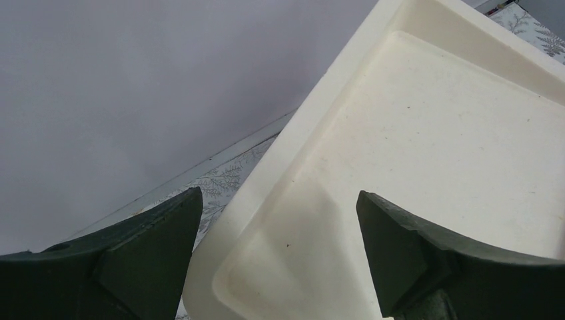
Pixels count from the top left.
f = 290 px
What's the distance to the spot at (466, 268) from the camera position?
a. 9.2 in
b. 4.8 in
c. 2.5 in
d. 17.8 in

c

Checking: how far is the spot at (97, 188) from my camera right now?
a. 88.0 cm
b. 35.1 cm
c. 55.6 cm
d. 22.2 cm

b

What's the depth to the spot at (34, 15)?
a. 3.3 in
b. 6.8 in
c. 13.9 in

b

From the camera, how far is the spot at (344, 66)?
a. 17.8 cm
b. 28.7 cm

a

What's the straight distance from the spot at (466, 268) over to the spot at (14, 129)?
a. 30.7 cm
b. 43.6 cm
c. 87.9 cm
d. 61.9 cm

a

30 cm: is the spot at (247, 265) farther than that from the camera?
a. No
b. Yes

a

